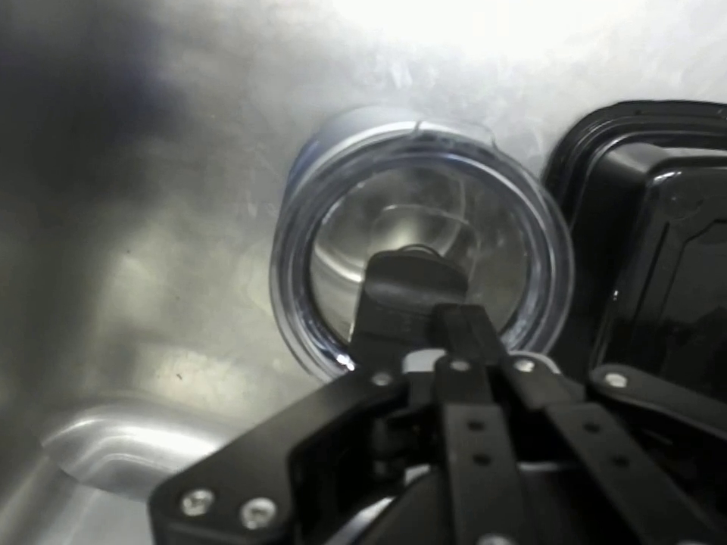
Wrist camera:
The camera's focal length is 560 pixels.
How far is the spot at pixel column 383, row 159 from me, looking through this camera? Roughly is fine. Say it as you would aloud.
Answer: eighteen centimetres
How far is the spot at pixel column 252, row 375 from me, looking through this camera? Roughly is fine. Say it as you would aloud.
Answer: thirty centimetres
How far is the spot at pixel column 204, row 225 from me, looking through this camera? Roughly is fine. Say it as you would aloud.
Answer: twenty-seven centimetres
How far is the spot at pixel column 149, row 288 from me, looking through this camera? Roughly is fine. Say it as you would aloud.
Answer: twenty-eight centimetres
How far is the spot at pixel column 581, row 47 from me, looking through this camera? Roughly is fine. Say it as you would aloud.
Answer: twenty-five centimetres
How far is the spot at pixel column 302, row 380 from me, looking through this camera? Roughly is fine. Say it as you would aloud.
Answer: thirty centimetres
